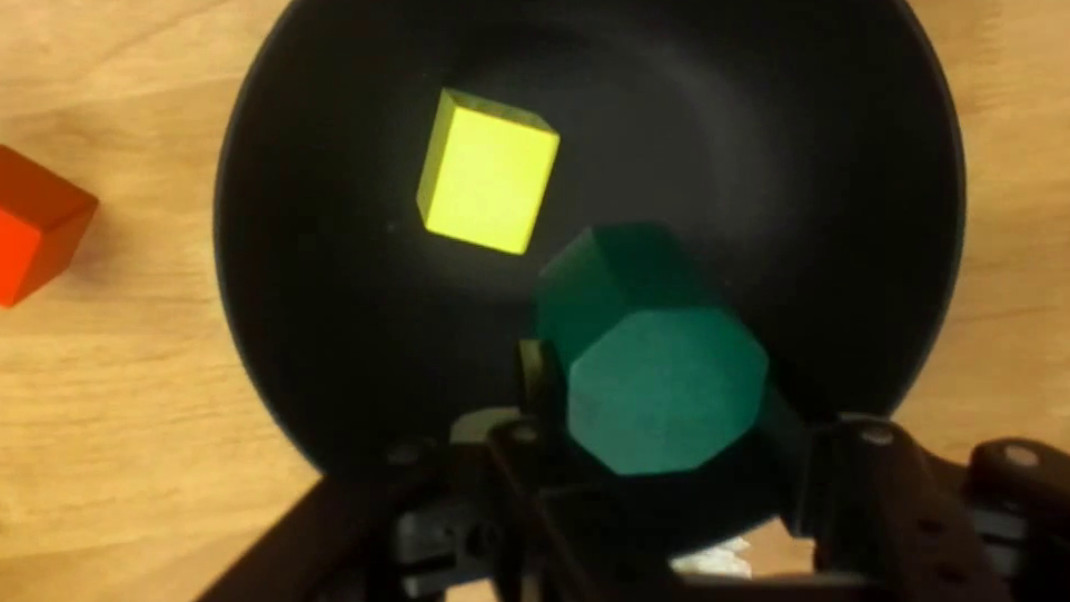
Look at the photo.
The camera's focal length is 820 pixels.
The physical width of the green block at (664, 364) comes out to 0.03 m.
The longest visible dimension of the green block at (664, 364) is 0.05 m.
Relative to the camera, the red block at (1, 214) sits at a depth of 0.22 m.
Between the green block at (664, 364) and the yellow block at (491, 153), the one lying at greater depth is the yellow block.
